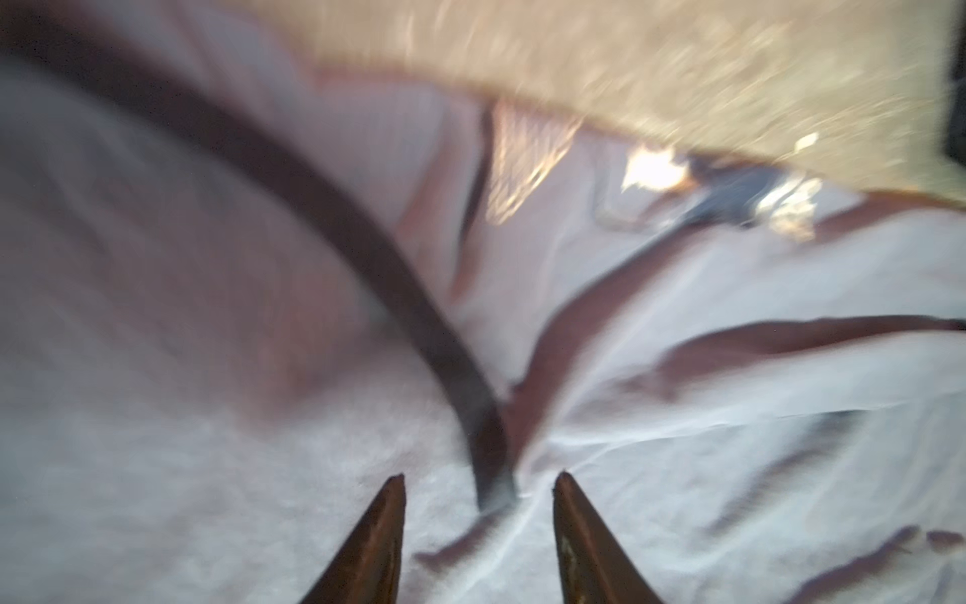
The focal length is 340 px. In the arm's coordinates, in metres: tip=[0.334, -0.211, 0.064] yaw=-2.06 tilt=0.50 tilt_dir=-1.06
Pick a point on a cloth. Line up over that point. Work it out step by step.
Cloth: at (219, 401)
Going straight down, the gripper lands at: (445, 417)
Error right in the image ~ -0.083 m
Error up in the image ~ 0.016 m
Image right, in the arm's axes = (cos(yaw), sin(yaw)) = (cos(-2.06), sin(-2.06)) = (-0.470, -0.883)
Image up, in the arm's axes = (-sin(yaw), cos(yaw)) = (0.883, -0.470)
Move = error right * image right + error up * image up = -0.083 * (-0.470, -0.883) + 0.016 * (0.883, -0.470) = (0.053, 0.066) m
Goal = tip + move = (0.334, -0.211) + (0.053, 0.066) = (0.387, -0.145) m
Length of the move = sqrt(0.053**2 + 0.066**2) = 0.085 m
Lined up to begin with (within 0.02 m)? 0.085 >= 0.02, so no
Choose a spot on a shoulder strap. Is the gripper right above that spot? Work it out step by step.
Shoulder strap: at (166, 103)
Going straight down, the gripper lands at: (445, 417)
Error right in the image ~ -0.094 m
Error up in the image ~ 0.113 m
Image right, in the arm's axes = (cos(yaw), sin(yaw)) = (cos(-2.06), sin(-2.06)) = (-0.470, -0.883)
Image up, in the arm's axes = (-sin(yaw), cos(yaw)) = (0.883, -0.470)
Move = error right * image right + error up * image up = -0.094 * (-0.470, -0.883) + 0.113 * (0.883, -0.470) = (0.144, 0.030) m
Goal = tip + move = (0.334, -0.211) + (0.144, 0.030) = (0.478, -0.181) m
Length of the move = sqrt(0.144**2 + 0.030**2) = 0.147 m
Lined up (within 0.02 m)? 0.147 >= 0.02, so no
